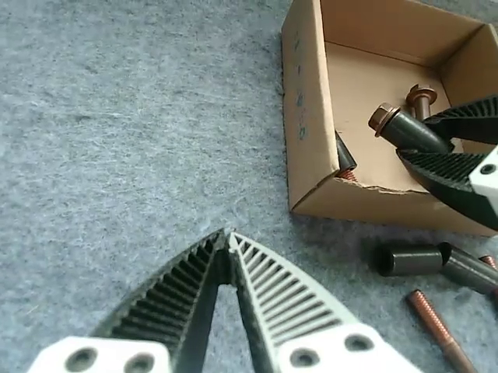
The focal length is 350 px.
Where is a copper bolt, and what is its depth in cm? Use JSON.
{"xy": [452, 350], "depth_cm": 18.4}
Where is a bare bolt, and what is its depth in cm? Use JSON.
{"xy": [421, 96], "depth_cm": 25.7}
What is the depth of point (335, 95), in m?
0.251
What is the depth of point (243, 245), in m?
0.121
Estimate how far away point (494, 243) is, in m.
0.232
